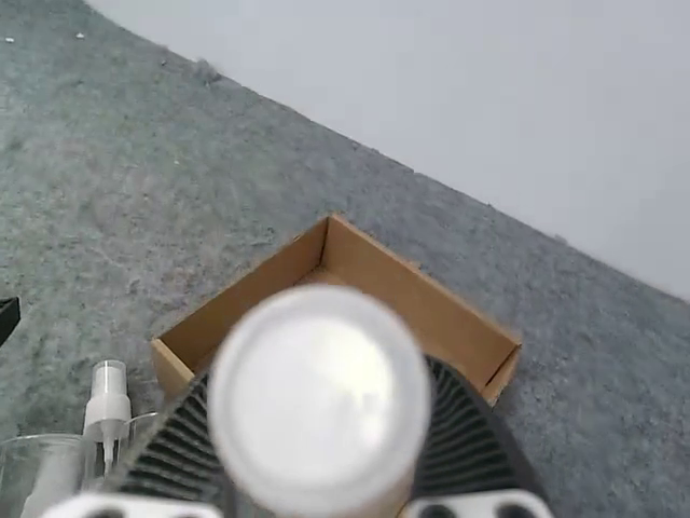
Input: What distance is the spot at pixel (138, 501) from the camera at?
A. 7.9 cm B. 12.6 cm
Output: A
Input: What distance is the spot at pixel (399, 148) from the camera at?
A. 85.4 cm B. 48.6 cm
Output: B
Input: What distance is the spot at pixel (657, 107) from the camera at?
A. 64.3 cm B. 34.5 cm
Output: B
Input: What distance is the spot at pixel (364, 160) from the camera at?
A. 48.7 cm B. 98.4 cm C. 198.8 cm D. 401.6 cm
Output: A
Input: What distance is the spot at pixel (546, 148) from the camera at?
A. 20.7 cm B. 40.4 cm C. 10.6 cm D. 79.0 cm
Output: B
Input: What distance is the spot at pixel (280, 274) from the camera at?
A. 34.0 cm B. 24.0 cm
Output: A
